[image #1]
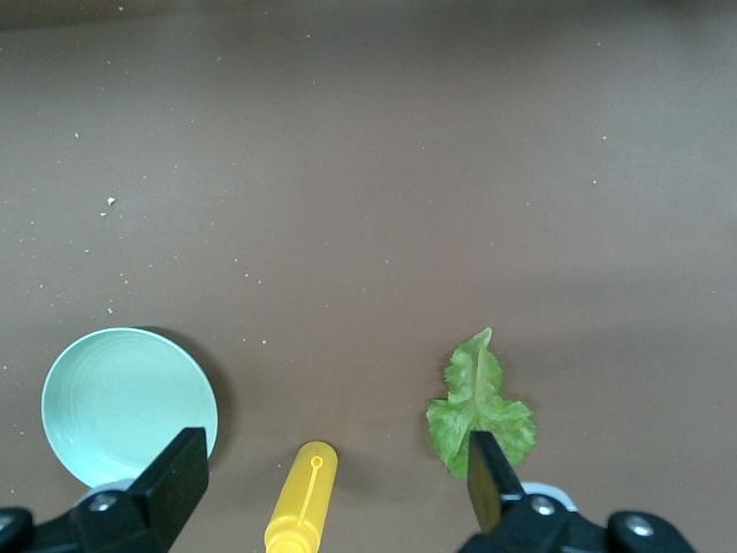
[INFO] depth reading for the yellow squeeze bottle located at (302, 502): 39.1cm
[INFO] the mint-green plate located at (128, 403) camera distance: 50.5cm
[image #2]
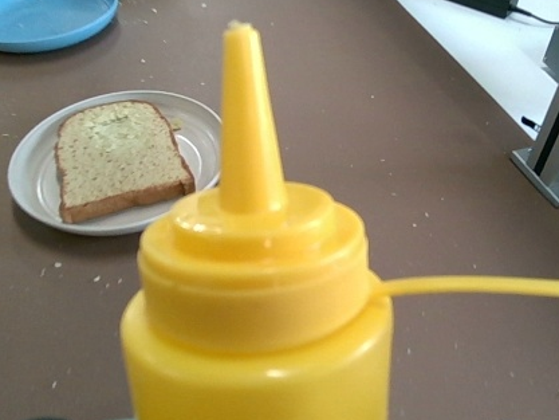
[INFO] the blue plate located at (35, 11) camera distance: 72.9cm
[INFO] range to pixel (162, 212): 46.8cm
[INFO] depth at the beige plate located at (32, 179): 48.7cm
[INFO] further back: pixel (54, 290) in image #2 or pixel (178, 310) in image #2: Pixel (54, 290) in image #2
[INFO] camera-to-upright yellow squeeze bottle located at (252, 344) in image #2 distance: 7.7cm
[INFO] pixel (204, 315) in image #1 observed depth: 49.7cm
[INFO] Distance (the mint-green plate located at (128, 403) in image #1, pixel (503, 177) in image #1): 48.7cm
